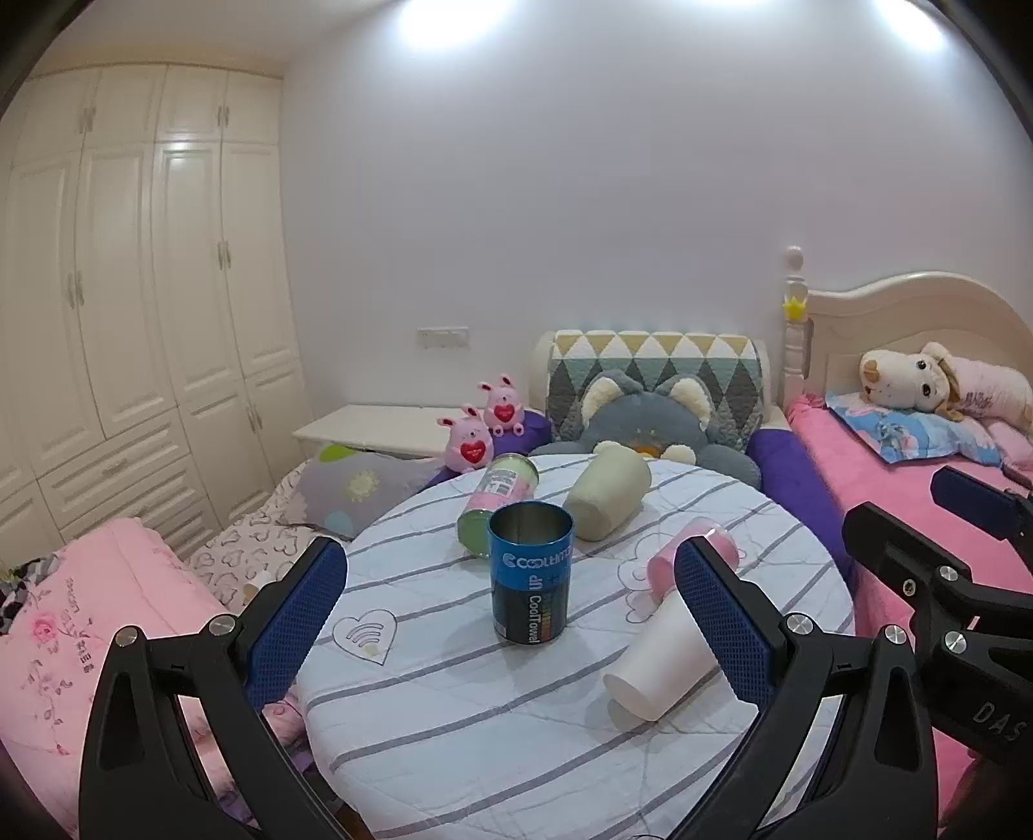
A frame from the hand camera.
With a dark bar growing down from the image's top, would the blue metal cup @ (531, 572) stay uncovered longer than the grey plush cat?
Yes
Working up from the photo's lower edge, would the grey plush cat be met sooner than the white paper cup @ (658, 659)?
No
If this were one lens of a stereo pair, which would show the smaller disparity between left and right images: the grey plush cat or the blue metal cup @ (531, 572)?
The grey plush cat
